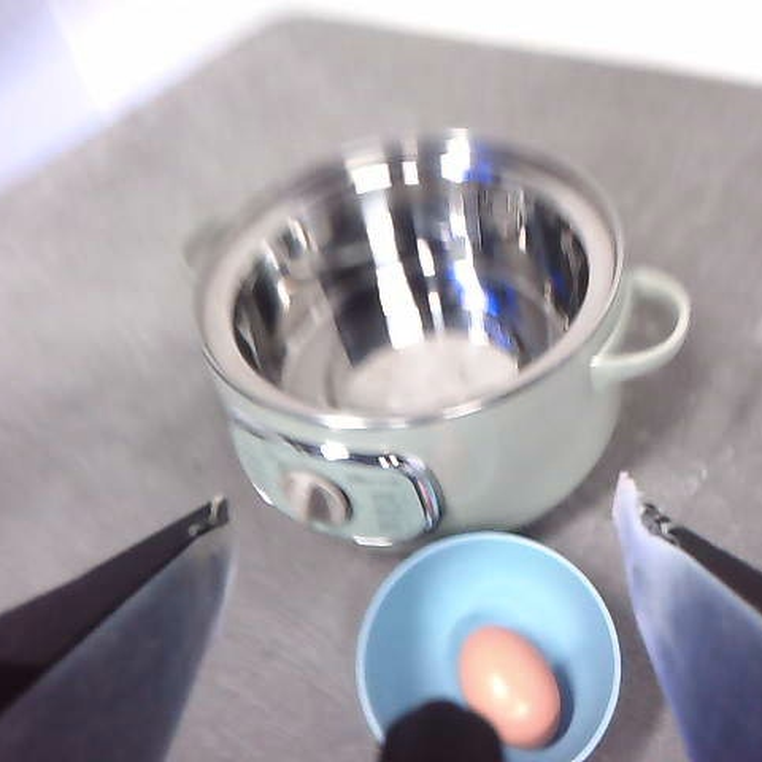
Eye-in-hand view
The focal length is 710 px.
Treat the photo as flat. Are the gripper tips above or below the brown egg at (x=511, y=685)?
Above.

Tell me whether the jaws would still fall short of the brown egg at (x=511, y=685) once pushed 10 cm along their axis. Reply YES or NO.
YES.

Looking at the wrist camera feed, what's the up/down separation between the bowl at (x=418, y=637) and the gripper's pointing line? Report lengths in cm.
Down 18.5 cm.

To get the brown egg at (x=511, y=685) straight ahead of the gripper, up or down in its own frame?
Down.

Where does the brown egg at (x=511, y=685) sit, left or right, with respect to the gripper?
Right.

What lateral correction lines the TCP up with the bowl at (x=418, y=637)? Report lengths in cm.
Left 0.6 cm.

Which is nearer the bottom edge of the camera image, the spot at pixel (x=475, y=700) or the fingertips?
The spot at pixel (x=475, y=700).

